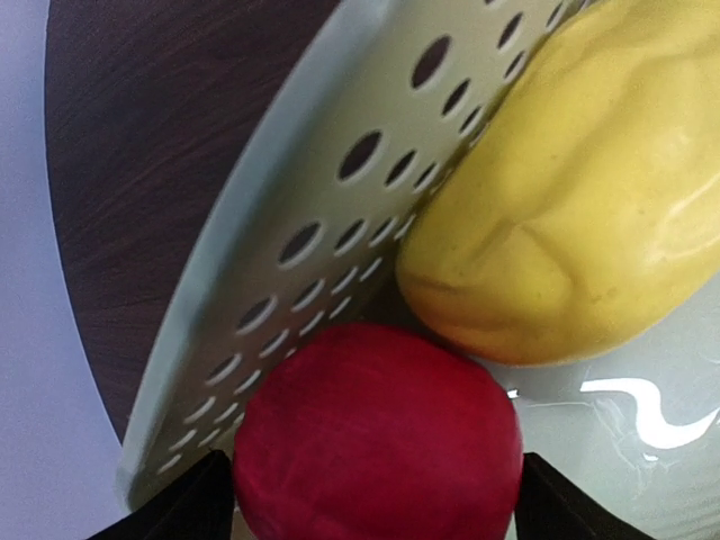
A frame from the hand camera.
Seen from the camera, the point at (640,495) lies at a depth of 10 cm.
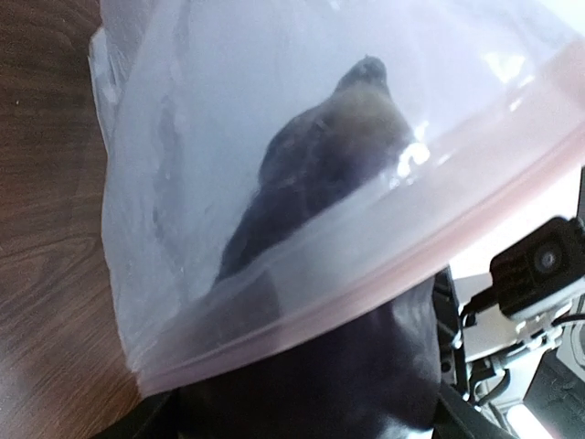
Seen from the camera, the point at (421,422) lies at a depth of 7 cm.
